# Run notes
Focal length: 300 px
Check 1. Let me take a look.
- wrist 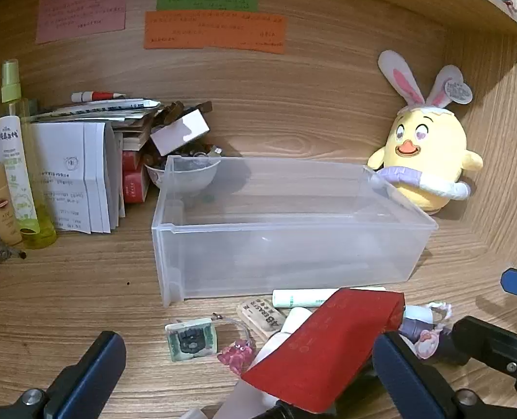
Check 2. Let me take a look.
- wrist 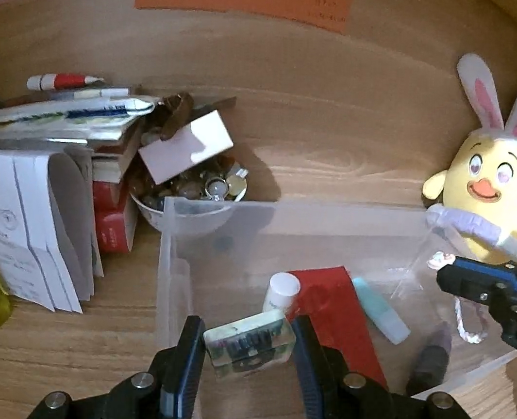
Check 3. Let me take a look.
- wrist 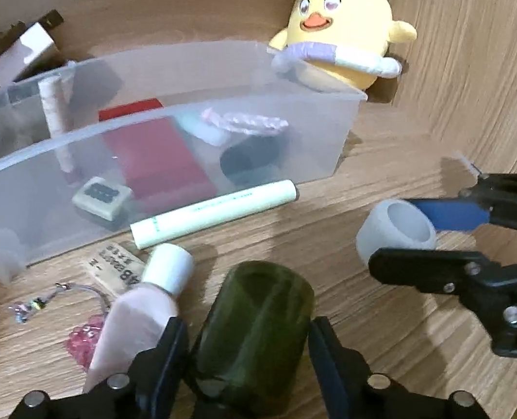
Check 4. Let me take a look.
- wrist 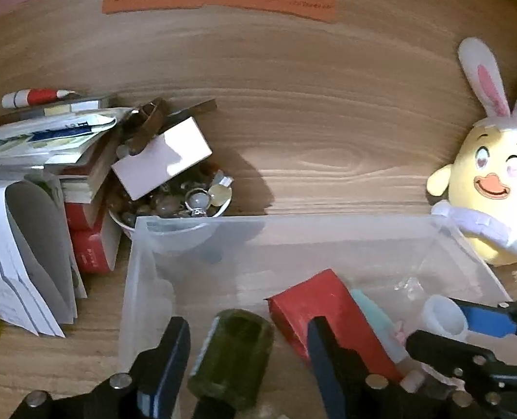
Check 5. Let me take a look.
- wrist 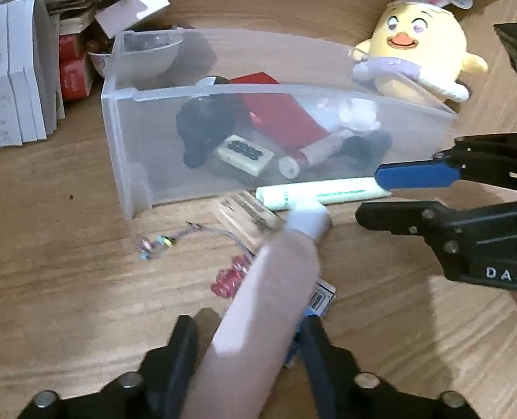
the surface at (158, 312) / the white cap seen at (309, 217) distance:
94 millimeters
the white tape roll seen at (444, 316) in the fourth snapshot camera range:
154 millimeters
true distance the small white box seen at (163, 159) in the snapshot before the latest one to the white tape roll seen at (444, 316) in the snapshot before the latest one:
226 millimeters
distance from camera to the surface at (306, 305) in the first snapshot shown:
247 millimeters
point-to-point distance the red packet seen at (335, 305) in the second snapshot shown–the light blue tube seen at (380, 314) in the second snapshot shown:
49 millimeters
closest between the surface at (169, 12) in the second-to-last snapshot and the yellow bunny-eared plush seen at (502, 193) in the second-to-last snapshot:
the surface at (169, 12) in the second-to-last snapshot
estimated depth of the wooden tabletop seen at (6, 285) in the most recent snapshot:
117 millimeters
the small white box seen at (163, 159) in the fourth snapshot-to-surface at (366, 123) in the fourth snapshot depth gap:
97 millimeters
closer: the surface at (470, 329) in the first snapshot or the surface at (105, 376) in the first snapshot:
the surface at (105, 376) in the first snapshot
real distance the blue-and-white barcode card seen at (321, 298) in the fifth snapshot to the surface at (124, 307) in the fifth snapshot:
96 millimeters
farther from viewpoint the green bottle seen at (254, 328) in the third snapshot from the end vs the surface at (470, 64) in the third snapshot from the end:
the surface at (470, 64) in the third snapshot from the end
